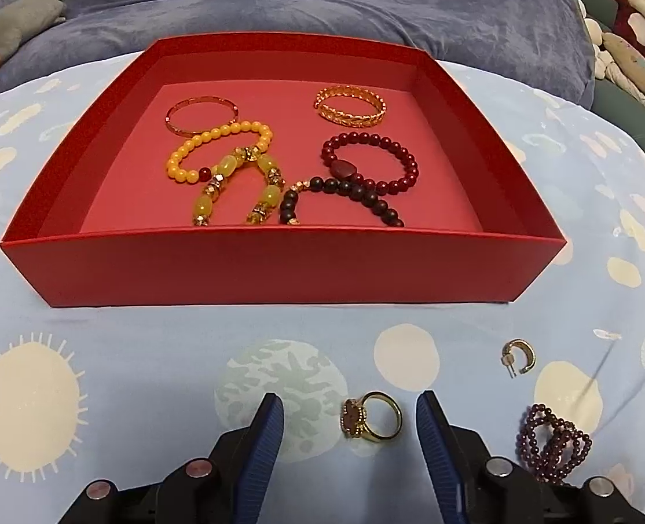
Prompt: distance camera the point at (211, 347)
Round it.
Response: 14cm

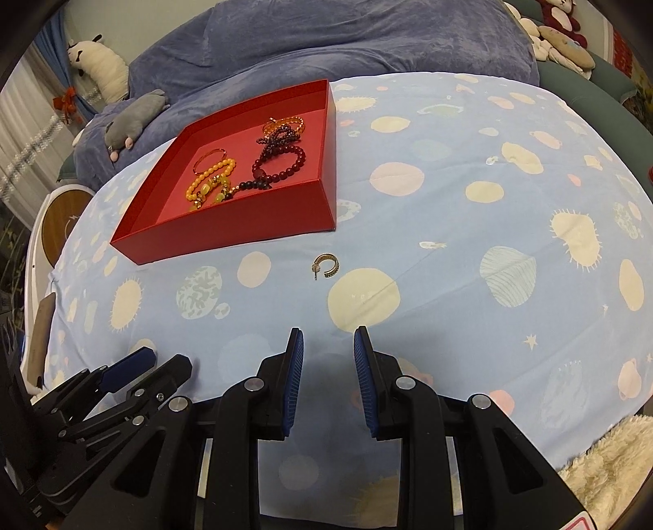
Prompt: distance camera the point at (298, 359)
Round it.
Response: 10cm

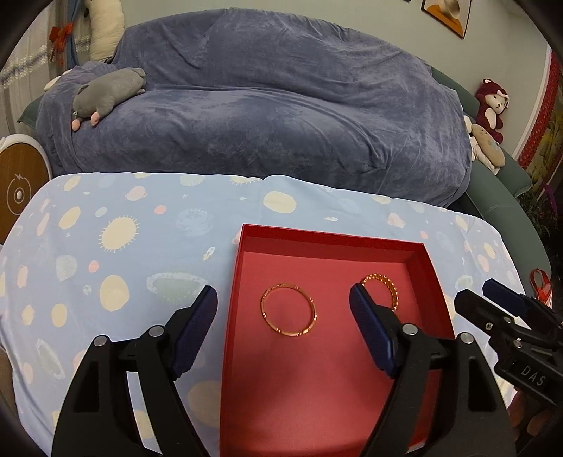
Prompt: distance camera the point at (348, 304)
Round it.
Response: 23cm

